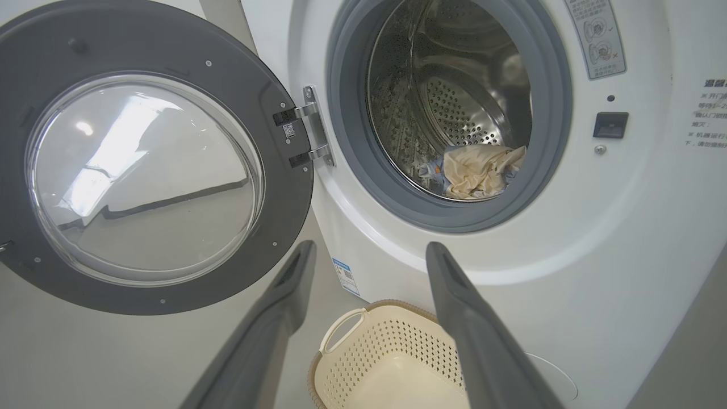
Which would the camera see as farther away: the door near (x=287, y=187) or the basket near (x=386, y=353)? basket
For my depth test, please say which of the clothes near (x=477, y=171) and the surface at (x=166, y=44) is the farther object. clothes near (x=477, y=171)
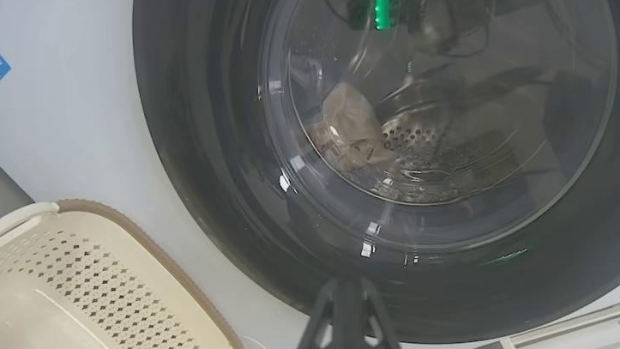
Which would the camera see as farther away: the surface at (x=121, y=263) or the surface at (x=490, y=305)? surface at (x=121, y=263)
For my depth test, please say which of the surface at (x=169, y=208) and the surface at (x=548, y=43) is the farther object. surface at (x=169, y=208)
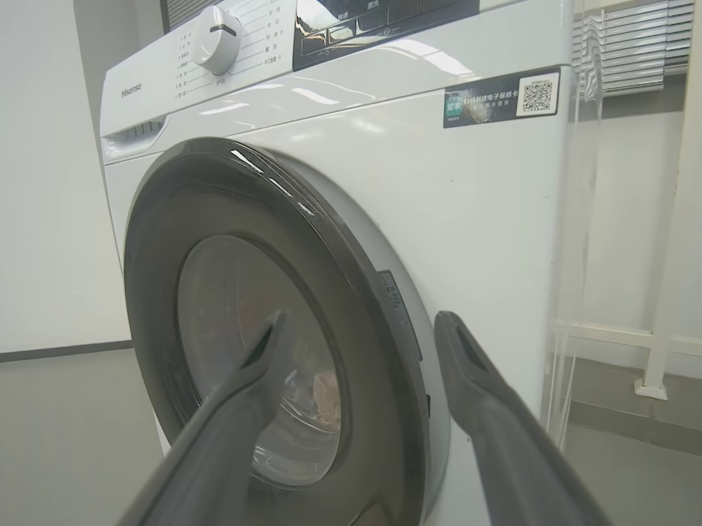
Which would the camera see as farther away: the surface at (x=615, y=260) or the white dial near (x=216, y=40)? surface at (x=615, y=260)
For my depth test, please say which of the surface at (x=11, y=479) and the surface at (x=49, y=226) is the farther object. surface at (x=49, y=226)
